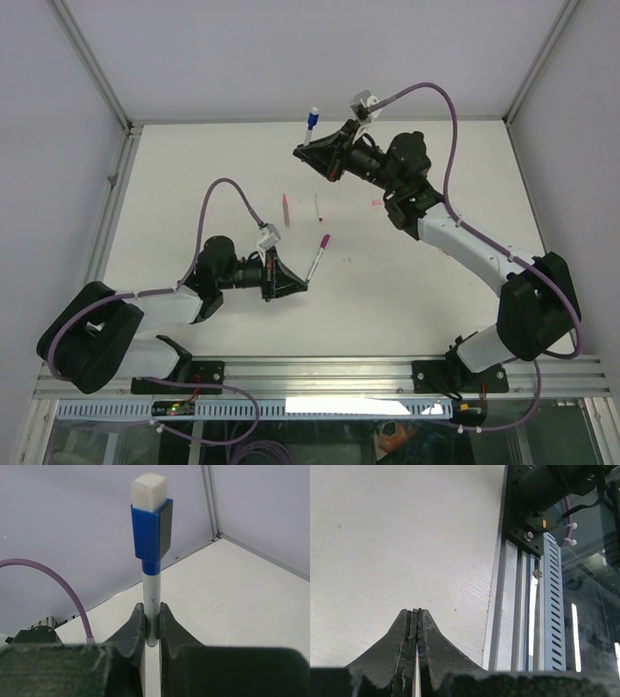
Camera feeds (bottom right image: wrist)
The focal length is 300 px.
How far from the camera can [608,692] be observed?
0.116ft

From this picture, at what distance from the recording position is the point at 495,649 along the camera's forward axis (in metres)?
0.312

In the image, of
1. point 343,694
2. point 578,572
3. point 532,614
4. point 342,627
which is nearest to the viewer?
point 343,694

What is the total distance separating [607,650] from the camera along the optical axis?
0.458 m

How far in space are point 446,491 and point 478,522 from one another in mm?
55

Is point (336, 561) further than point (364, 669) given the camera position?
Yes

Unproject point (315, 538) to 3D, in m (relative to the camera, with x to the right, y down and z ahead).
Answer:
(-0.120, -0.035, 0.228)

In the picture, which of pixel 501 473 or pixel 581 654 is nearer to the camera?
pixel 581 654

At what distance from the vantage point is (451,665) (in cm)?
8.1

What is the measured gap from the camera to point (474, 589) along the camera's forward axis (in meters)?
0.328

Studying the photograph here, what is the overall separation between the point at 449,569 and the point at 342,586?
0.119 metres

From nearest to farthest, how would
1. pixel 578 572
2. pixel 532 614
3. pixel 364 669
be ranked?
pixel 364 669, pixel 532 614, pixel 578 572

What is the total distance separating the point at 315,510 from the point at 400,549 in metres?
0.083

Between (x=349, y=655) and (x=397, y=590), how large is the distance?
0.073 m

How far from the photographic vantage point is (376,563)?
258 mm

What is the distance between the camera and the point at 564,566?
1.569 feet

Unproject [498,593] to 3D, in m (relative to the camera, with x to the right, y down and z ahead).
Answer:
(0.036, 0.015, 0.352)

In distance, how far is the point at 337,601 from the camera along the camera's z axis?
22.1cm

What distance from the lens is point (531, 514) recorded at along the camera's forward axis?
45.2cm

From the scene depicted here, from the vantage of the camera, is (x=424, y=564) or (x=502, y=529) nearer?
(x=424, y=564)

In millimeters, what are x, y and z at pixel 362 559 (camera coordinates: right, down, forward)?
(-88, -18, 250)

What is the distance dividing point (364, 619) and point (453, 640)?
88 mm

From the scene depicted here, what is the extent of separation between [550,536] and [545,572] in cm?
8.2
